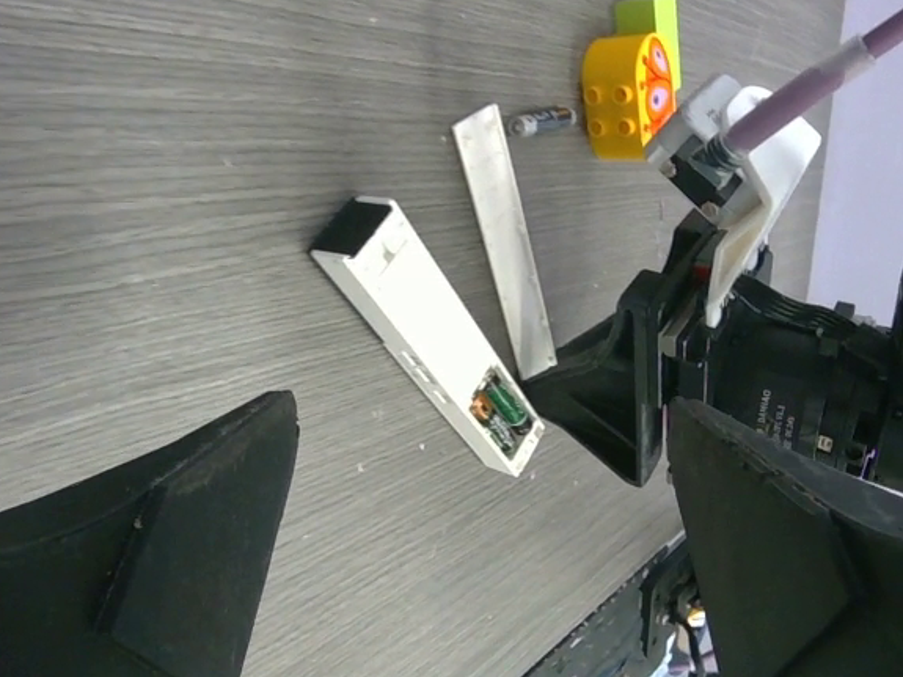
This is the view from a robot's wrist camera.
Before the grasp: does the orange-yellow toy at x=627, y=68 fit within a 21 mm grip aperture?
No.
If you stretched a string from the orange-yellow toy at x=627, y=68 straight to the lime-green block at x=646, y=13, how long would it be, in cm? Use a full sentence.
The real-world distance between the orange-yellow toy at x=627, y=68 and the lime-green block at x=646, y=13 is approximately 4 cm.
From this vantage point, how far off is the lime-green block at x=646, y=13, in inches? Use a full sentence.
The distance from the camera to the lime-green block at x=646, y=13 is 14 in.
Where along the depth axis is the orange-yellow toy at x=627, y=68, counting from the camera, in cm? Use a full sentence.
The orange-yellow toy at x=627, y=68 is at a depth of 33 cm.
